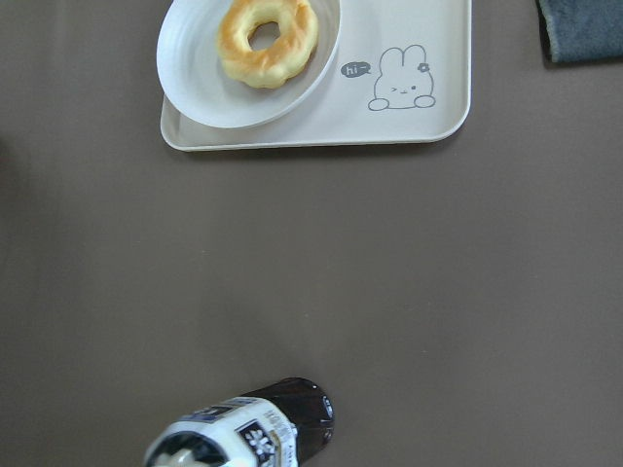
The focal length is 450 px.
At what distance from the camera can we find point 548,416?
0.329 m

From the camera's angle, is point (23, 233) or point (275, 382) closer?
point (275, 382)

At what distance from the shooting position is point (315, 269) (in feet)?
1.327

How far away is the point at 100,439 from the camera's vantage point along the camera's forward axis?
437mm

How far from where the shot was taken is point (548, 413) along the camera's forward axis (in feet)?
1.080

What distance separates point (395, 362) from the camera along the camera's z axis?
1.209 feet

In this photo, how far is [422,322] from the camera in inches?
14.50

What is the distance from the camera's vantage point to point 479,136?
15.09 inches

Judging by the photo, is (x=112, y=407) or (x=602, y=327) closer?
(x=602, y=327)

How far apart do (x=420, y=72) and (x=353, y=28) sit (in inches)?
3.27

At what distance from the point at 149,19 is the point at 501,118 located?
16.05 inches

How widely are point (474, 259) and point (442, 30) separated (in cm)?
21.1

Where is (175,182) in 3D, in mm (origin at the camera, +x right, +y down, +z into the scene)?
(-143, -52, 469)

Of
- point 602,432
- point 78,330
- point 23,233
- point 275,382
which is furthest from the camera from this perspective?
point 23,233

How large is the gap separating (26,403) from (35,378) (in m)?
0.026

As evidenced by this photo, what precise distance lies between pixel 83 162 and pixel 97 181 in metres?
0.034

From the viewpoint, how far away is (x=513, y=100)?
0.380m

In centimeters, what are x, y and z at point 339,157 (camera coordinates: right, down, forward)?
(2.5, -7.0, 41.9)

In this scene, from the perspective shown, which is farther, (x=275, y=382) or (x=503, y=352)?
(x=275, y=382)

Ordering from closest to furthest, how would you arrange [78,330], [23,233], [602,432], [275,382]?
[602,432]
[275,382]
[78,330]
[23,233]

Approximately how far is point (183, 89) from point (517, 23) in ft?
1.066

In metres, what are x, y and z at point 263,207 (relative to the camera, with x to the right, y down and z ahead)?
(-0.047, -0.023, 0.432)

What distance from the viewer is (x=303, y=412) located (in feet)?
1.064
